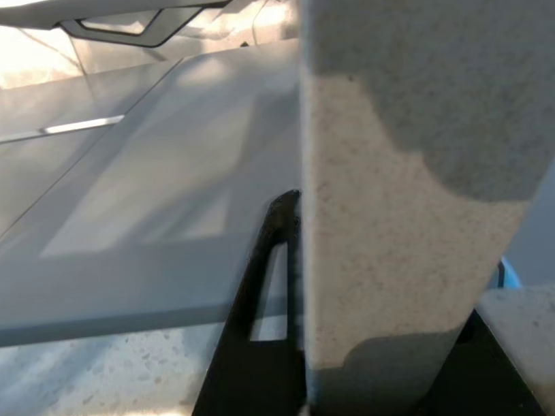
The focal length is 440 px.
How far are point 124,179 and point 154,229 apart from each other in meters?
0.098

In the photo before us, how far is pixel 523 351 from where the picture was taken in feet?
0.405

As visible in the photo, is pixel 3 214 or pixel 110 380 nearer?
pixel 110 380

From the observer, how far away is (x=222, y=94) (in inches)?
21.51

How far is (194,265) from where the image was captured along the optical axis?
245 millimetres

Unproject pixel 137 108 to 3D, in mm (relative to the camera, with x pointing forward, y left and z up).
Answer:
(550, 172, 122)

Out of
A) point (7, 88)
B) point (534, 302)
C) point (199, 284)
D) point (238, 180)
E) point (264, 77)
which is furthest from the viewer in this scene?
point (7, 88)

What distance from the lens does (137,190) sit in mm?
342

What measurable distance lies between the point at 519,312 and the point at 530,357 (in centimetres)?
1.5

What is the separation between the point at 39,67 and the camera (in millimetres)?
833

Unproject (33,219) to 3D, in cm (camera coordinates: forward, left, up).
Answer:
(32.8, 17.9, -0.9)

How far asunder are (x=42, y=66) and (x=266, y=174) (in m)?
0.697

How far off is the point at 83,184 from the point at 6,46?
61.8cm

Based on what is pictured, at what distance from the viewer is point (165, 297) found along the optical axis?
8.82 inches

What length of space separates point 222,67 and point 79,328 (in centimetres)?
53.5

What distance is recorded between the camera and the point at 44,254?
0.282 meters

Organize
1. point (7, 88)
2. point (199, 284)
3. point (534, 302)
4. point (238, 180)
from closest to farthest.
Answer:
point (534, 302) < point (199, 284) < point (238, 180) < point (7, 88)

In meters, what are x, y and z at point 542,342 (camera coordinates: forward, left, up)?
(0.124, -0.078, -0.039)

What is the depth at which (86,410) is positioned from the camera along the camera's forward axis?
14.1 cm

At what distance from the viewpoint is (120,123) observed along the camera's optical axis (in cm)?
50.8

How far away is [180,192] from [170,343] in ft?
0.600

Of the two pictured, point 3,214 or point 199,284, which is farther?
point 3,214

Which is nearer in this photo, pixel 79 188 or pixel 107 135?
pixel 79 188
